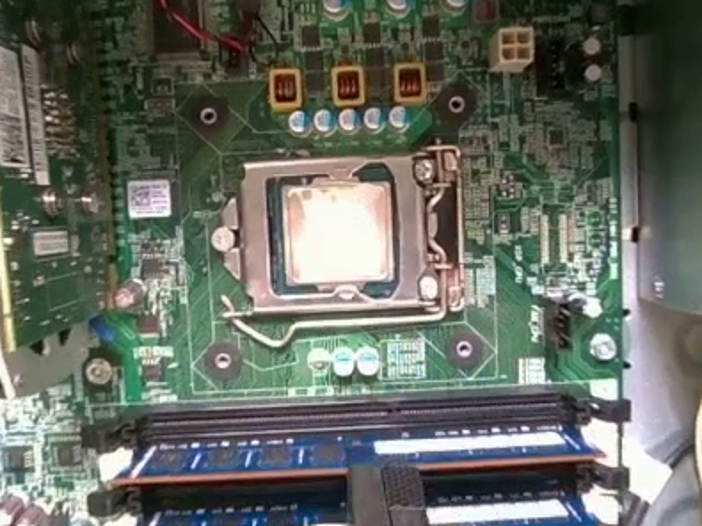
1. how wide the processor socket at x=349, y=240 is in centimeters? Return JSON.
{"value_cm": 5.2}
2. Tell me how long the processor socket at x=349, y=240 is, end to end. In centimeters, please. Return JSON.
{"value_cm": 7.3}
